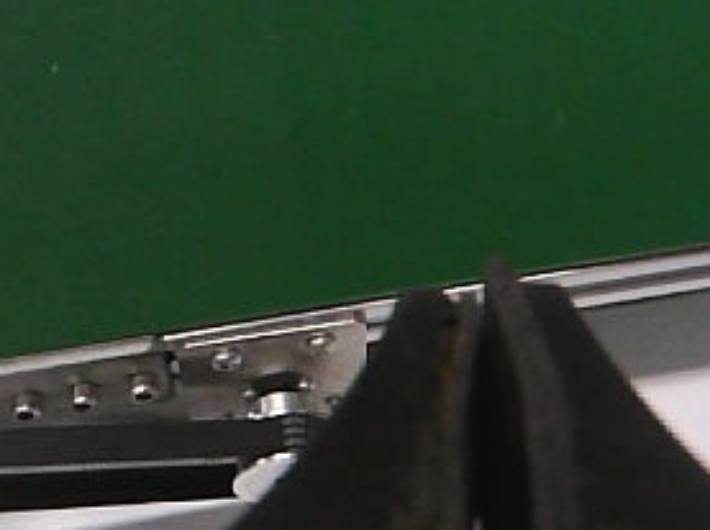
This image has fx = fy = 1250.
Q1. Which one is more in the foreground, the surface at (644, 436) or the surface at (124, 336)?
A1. surface at (644, 436)

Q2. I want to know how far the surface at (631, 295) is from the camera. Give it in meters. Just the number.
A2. 0.350

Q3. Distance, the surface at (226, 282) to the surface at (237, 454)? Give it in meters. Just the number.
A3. 0.044

